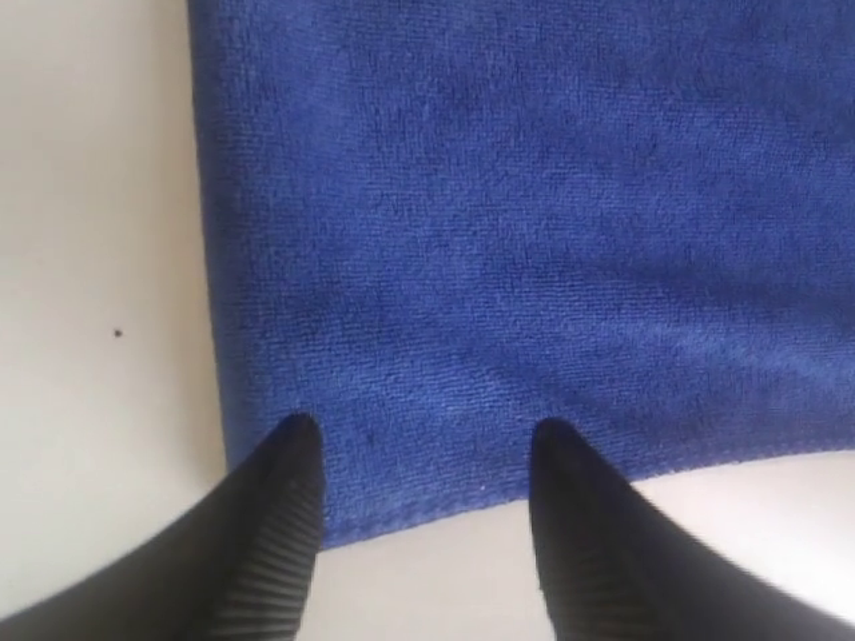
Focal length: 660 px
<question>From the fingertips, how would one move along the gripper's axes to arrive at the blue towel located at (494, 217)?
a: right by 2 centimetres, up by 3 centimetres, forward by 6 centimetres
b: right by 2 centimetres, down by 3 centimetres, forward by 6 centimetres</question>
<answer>a</answer>
